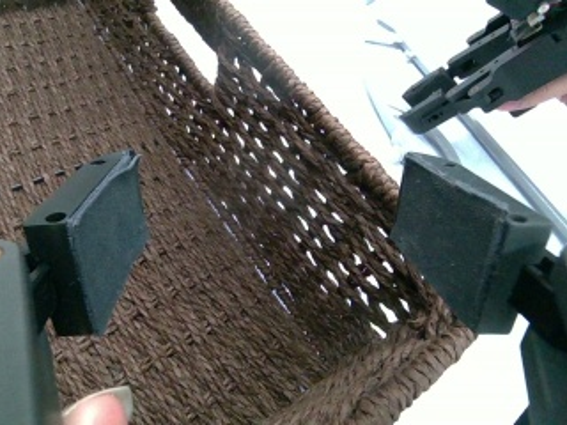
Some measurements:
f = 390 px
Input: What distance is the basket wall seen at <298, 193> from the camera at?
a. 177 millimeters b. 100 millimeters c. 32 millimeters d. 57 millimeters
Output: a.
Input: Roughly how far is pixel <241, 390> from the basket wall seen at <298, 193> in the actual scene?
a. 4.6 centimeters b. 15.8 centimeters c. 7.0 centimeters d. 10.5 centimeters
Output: d.
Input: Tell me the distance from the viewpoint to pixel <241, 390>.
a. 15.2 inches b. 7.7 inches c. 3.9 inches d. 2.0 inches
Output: b.
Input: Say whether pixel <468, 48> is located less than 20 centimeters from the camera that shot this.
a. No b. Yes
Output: a.
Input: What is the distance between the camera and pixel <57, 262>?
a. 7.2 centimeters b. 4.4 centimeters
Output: a.
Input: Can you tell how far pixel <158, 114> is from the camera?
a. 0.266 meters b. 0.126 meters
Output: a.
